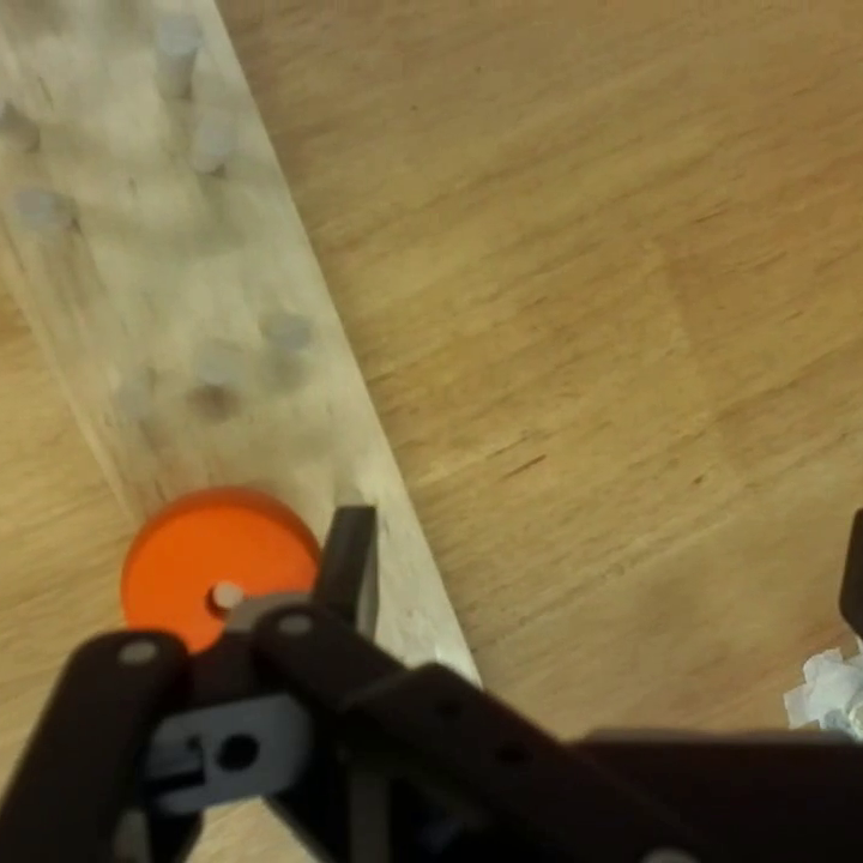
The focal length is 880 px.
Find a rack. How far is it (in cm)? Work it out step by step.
Location: (155, 283)
Endpoints: (63, 395), (319, 265)
Size in the image = √((319 − 63)² + (395 − 265)²) = 287 px
True size ≈ 5.5 cm
Distance from the camera = focal length × true size / size in the image = 880 × 5.5 / 287 = 16.9 cm
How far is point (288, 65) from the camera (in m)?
0.174
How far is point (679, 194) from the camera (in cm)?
20.5
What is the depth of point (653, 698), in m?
0.233
